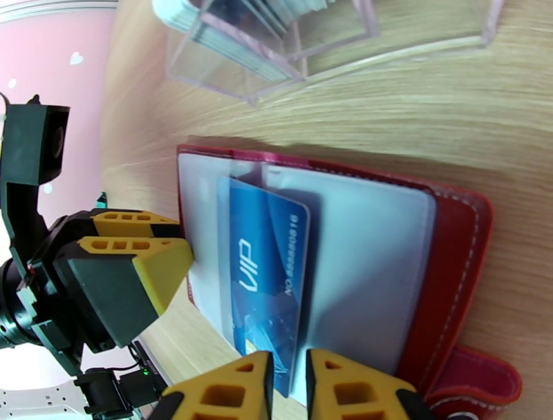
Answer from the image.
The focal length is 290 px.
What's the camera depth reading for the surface at (x=446, y=69)? A rough figure will do. About 0.06 meters from the camera.
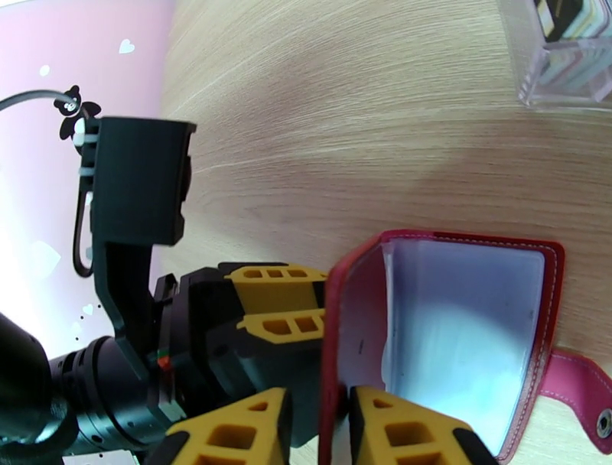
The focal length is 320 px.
What's the camera depth reading for the surface at (x=88, y=427)? A rough figure will do. About 0.09 meters from the camera.
